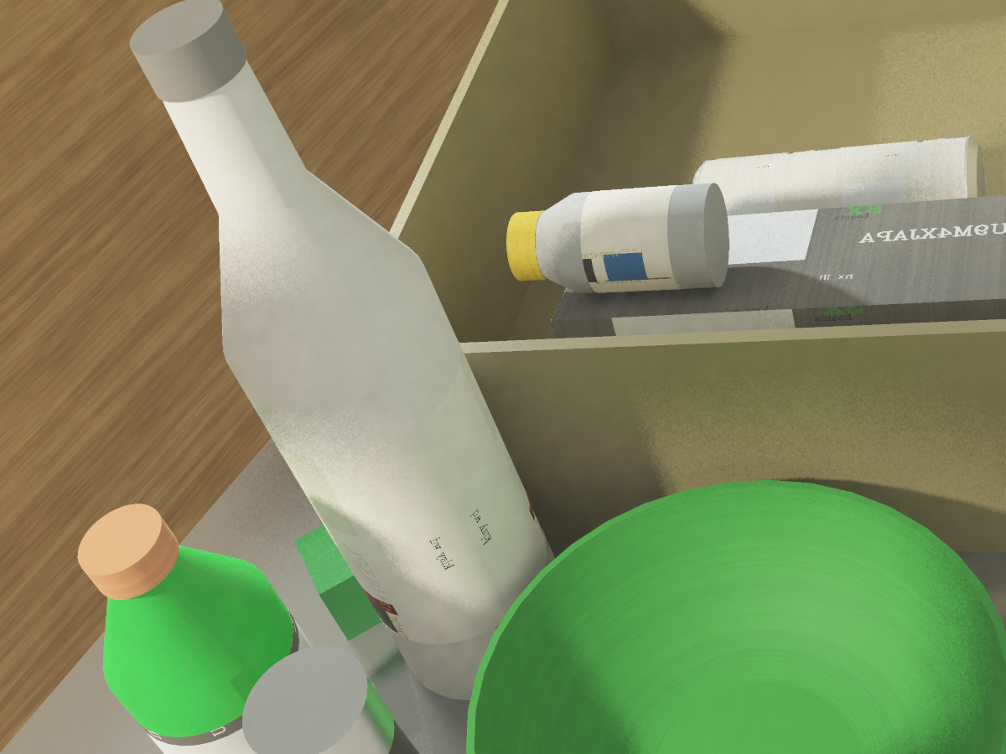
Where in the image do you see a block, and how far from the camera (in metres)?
(336, 583), 0.624 metres

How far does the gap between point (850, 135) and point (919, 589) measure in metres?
0.335

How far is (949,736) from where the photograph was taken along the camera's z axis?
502mm

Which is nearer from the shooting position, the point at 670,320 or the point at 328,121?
the point at 670,320

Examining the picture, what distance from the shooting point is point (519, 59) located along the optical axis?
2.552 feet

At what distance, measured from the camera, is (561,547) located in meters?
0.646

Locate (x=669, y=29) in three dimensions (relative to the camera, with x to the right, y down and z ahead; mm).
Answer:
(103, -215, 904)

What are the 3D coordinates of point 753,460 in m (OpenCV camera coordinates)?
(0.098, 0.033, 0.573)

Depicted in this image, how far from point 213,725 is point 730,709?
19.5 centimetres

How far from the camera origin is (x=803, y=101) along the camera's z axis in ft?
2.704

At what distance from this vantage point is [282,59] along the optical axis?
0.990 m

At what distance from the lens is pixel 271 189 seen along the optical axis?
0.456 metres

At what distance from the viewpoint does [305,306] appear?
0.470 m

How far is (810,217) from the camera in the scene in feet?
2.095

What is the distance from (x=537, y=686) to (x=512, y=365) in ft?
0.405

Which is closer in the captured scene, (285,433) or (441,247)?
(285,433)

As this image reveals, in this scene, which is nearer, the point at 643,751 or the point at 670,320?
the point at 643,751

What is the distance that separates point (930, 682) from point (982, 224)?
19.4 centimetres
